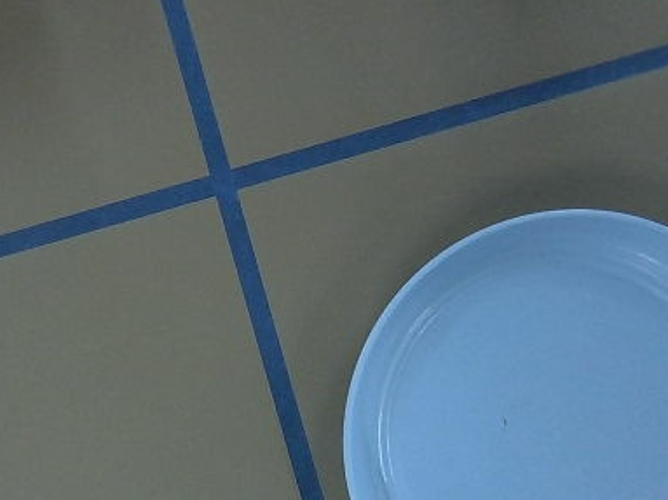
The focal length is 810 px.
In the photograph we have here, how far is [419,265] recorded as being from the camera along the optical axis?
388 mm

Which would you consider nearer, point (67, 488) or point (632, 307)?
point (67, 488)

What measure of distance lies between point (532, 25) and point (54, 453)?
0.990 ft

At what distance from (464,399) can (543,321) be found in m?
0.052

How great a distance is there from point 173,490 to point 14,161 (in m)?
0.173

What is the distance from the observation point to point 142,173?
14.89 inches

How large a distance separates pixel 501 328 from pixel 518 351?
14mm

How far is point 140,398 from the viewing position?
1.219 ft

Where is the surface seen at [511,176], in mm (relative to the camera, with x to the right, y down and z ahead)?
(83, -34, 393)

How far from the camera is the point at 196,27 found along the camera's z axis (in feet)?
1.262

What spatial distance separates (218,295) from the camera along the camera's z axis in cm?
37.8

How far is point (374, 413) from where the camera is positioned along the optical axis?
37.6cm

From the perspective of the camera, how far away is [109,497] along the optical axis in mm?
367

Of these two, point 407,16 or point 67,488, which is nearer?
point 67,488

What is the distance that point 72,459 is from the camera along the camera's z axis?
0.367 meters

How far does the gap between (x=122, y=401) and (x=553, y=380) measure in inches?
7.98

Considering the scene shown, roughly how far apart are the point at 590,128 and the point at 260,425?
0.684ft

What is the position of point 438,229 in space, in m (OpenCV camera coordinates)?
(0.049, -0.010, 0.389)

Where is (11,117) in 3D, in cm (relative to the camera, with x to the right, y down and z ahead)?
(-15.2, -6.3, 37.5)

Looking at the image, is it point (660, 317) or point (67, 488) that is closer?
point (67, 488)

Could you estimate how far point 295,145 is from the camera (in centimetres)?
38.5
